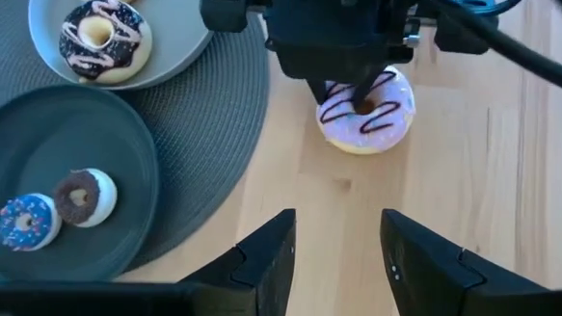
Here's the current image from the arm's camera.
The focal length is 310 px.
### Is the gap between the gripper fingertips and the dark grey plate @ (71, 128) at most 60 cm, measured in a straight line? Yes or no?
Yes.

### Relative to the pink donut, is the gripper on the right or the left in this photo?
left

